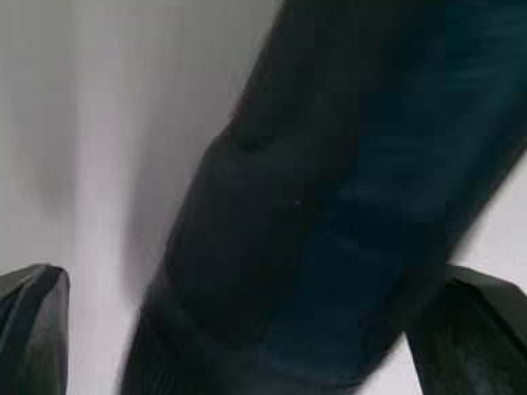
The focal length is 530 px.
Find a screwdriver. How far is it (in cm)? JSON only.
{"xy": [361, 156], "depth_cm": 6.4}
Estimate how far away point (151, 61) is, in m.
0.093
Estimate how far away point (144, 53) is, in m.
0.093
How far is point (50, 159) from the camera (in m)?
0.104
